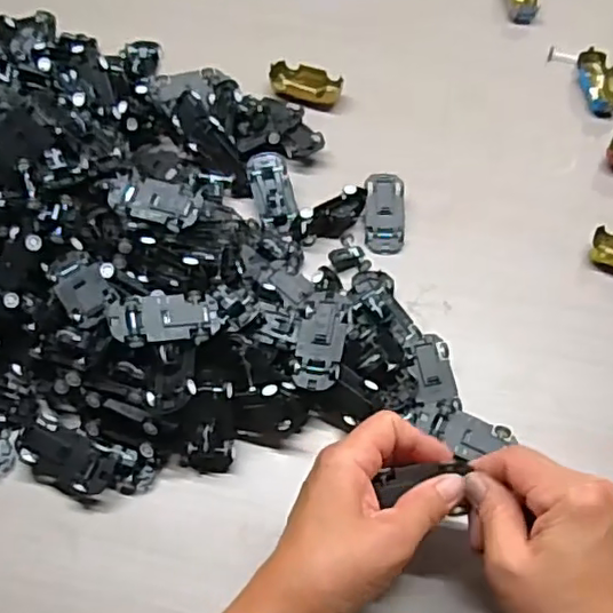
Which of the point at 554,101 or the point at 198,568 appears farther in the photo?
the point at 554,101

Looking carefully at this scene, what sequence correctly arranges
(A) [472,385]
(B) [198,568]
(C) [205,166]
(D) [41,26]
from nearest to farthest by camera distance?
(B) [198,568]
(A) [472,385]
(C) [205,166]
(D) [41,26]

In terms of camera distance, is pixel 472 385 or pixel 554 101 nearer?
pixel 472 385

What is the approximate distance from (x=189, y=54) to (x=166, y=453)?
0.39m

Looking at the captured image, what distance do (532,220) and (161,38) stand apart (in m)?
0.38

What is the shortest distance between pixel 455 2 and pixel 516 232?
0.29m

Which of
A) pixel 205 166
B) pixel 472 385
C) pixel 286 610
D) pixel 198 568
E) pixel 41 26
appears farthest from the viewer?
pixel 41 26

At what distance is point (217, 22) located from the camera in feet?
2.19

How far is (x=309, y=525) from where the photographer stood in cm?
29.8

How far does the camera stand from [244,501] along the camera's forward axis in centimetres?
39.6

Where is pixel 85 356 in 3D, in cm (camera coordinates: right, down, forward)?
(-13.1, 3.3, 40.1)

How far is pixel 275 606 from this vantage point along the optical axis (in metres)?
0.28

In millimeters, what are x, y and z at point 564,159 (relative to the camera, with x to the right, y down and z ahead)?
(218, -120, 564)

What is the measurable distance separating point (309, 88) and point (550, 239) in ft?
0.80

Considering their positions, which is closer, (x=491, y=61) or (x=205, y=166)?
(x=205, y=166)

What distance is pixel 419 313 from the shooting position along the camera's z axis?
0.47m

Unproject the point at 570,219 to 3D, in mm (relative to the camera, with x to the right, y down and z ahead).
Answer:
(210, -66, 523)

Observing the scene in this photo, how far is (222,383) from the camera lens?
15.62 inches

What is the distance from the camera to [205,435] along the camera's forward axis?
0.39 m

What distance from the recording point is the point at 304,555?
0.29m

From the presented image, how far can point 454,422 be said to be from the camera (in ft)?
1.34

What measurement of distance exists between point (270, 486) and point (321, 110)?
337 mm

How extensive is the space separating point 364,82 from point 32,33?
0.28 metres
